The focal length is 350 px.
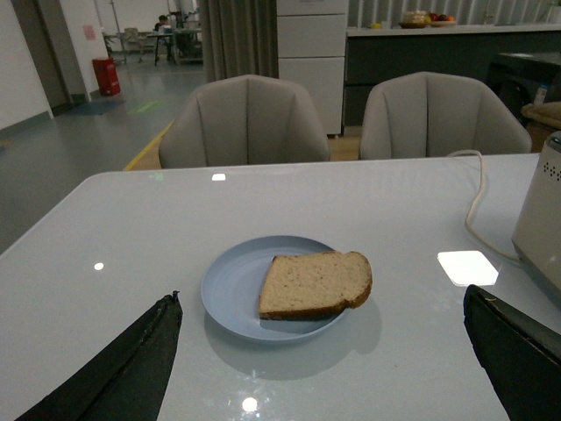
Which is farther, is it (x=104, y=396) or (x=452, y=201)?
(x=452, y=201)

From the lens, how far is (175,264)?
53.4 centimetres

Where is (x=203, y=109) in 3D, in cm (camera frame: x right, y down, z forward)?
(-21.8, -30.0, 98.7)

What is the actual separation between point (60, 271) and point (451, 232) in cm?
62.9

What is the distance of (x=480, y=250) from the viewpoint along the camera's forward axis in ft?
1.751

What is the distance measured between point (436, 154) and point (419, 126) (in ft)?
0.327

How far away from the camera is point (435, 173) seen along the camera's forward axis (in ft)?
2.617

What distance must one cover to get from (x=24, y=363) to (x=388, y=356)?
408 mm

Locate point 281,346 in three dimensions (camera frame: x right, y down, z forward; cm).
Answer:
(0.1, 14.7, 39.4)

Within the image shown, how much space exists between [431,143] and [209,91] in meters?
0.665

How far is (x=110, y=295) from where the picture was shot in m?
0.481

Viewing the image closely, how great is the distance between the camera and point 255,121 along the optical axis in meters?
1.013

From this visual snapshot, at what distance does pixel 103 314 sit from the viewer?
1.476 feet

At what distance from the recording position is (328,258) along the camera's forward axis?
0.466m

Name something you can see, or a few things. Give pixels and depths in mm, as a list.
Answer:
- plate [232, 285]: 471 mm

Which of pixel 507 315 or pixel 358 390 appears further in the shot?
pixel 358 390

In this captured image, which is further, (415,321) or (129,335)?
(415,321)

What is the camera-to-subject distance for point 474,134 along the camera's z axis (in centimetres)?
100.0
